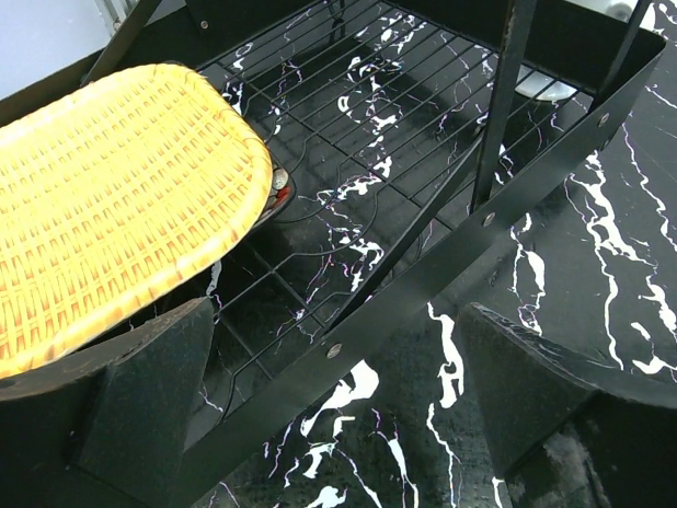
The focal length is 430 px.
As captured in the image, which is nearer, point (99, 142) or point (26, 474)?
point (26, 474)

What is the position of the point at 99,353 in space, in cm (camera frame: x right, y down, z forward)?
(-5.3, 2.2, 9.4)

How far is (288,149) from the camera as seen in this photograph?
32.5cm

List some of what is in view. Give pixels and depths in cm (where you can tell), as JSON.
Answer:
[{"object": "black wire dish rack", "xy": [429, 273]}, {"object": "orange woven mat", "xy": [100, 200], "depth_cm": 25.7}]

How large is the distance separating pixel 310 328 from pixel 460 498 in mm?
114

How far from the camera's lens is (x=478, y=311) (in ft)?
0.445

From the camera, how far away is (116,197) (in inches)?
10.05

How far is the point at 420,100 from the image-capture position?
0.349 metres

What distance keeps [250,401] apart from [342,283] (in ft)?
0.394

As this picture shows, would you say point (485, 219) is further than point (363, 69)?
No

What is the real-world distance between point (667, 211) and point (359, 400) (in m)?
0.240

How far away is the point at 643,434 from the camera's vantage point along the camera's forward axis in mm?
62

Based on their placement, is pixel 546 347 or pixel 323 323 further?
pixel 323 323

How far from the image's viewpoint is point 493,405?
119 millimetres

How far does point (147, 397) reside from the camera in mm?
98

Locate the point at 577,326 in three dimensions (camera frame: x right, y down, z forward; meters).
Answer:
(0.136, 0.042, 0.239)

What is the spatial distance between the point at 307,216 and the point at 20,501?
9.27 inches

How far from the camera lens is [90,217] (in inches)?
9.88
